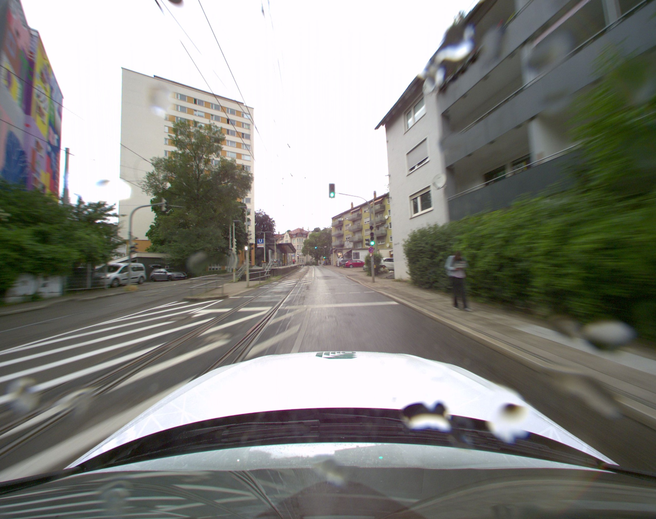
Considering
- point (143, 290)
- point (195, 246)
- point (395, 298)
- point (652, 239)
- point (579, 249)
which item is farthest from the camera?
point (195, 246)

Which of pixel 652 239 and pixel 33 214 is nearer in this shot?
pixel 652 239

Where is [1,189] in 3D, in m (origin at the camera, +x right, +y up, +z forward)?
(-16.51, 3.37, 12.22)

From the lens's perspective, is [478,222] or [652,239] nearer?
[652,239]

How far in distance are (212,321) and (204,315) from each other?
4.03 feet

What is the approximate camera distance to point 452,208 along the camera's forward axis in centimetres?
1174

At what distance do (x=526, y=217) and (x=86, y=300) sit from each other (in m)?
18.5

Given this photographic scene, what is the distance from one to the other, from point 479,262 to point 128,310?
11574 millimetres

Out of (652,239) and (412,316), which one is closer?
(652,239)

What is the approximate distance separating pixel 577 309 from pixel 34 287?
68.9 ft

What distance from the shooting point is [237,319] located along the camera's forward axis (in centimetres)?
660

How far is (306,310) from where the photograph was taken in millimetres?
7545

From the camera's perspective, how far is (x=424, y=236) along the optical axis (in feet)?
33.5

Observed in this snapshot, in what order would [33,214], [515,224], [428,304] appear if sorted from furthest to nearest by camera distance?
1. [33,214]
2. [428,304]
3. [515,224]

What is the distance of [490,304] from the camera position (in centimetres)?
689

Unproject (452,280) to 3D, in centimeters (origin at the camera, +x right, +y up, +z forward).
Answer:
(332, -61, 682)

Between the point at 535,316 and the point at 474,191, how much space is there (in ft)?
22.4

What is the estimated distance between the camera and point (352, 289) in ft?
41.5

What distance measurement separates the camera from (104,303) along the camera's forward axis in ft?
35.4

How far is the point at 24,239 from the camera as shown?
10.7m

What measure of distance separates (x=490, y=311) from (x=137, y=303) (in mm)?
12874

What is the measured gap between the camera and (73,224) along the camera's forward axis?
14.1 m

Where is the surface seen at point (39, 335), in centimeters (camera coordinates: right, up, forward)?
(-688, -180, 576)
